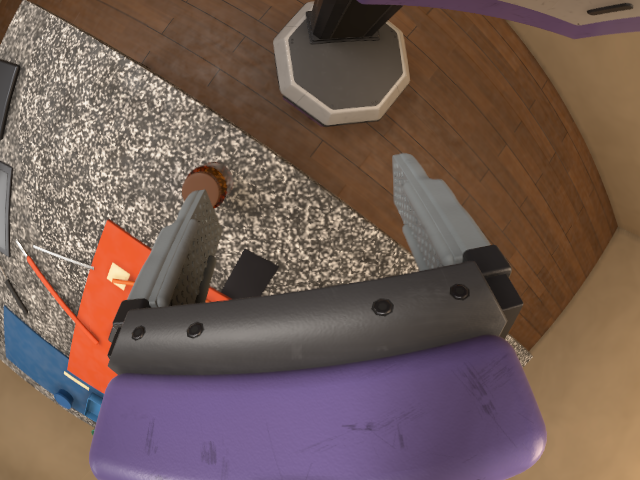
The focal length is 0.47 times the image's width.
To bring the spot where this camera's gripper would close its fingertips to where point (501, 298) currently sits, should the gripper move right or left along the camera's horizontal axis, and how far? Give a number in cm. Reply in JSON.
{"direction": "right", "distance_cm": 5.7}

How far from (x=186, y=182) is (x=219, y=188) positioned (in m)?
0.05

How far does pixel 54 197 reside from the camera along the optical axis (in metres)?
0.49

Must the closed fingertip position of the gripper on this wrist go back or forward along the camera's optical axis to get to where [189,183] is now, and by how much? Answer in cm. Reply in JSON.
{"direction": "forward", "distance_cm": 27.9}

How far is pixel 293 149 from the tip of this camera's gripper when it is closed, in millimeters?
1154

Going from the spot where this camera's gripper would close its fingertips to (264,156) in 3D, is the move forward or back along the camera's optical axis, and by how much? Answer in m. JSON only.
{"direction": "forward", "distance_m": 0.374}

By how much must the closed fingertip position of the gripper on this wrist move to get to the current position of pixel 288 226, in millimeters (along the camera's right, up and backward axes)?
(-51, 3, -426)

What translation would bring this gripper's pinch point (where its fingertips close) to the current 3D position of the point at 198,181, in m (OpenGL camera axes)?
(-0.177, 0.066, -0.279)

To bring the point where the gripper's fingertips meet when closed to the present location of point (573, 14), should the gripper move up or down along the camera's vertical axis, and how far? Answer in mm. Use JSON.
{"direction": "up", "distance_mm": 212}

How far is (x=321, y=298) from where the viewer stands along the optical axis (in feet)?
0.22

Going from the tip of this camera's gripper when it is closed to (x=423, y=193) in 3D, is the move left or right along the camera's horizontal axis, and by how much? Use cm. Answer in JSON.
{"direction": "right", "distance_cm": 4.9}

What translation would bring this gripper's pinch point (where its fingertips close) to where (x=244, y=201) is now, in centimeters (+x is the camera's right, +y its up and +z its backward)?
(-13.2, 4.9, -39.9)

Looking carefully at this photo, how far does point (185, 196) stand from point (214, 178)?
0.06 metres

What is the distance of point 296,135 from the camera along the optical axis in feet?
4.01

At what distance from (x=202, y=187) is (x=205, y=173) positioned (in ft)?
0.07

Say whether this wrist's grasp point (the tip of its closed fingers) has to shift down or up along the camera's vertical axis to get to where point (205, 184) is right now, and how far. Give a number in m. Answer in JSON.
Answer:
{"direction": "up", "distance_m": 0.062}

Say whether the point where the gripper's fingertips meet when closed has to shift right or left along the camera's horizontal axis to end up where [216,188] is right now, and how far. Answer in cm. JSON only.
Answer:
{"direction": "left", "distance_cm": 14.9}

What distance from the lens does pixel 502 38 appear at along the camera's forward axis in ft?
3.67

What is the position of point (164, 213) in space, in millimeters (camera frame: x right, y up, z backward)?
(-307, 52, -538)

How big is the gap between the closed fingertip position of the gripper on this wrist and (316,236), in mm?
440
